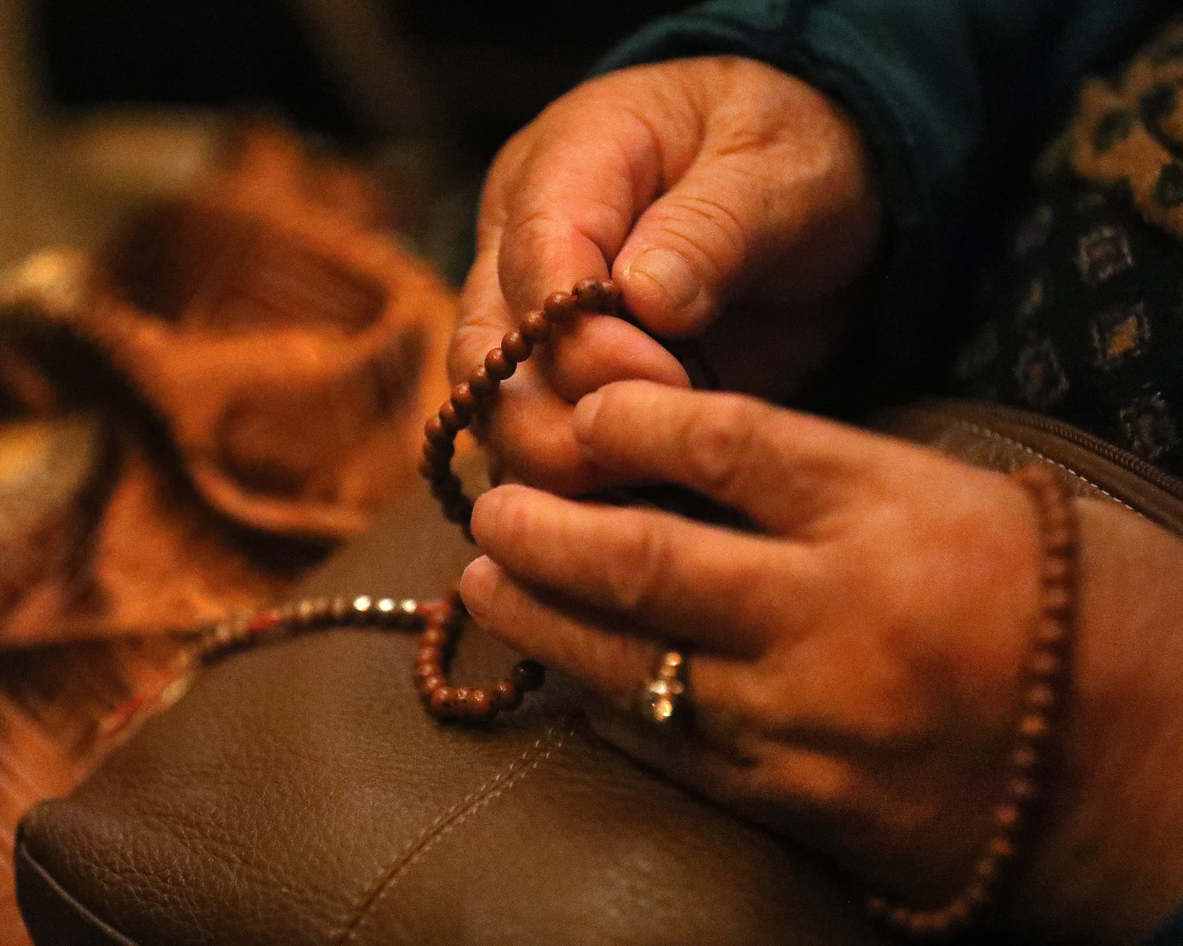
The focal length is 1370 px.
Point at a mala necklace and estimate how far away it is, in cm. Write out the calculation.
Position in the image: (529, 675)
Opposite edges: (204, 634), (1055, 717)
Size in pixels = √((1055 - 204)² + (717 - 634)²) = 855 px
True size ≈ 18.4 cm
Depth = focal length · true size / size in pixels = 1370 · 18.4 / 855 = 29.5 cm
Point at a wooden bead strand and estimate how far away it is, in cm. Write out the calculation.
Position in the image: (1031, 714)
Opposite edges: (956, 931), (1062, 487)
Size in pixels = √((1062 - 956)² + (931 - 487)²) = 456 px
True size ≈ 8.5 cm
Depth = focal length · true size / size in pixels = 1370 · 8.5 / 456 = 25.5 cm
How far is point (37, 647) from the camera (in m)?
0.44
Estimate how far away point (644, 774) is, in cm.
29.2
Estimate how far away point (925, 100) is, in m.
0.36
